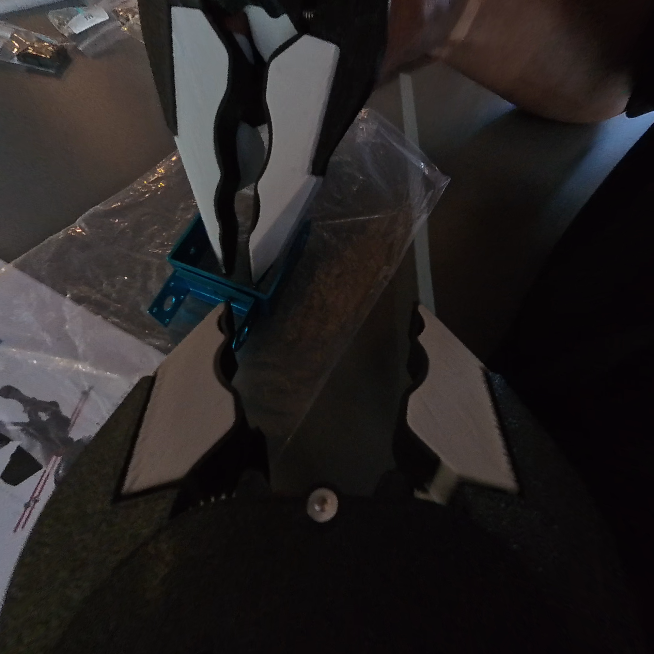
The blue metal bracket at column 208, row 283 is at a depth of 5.5 in.
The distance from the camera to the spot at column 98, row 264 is 6.2 in.
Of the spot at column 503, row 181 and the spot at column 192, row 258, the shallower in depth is the spot at column 192, row 258.
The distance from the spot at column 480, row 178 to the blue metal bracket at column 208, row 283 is 9.4 in.
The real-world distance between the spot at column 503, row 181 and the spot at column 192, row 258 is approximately 10.2 in.
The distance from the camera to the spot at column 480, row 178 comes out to 9.3 in.
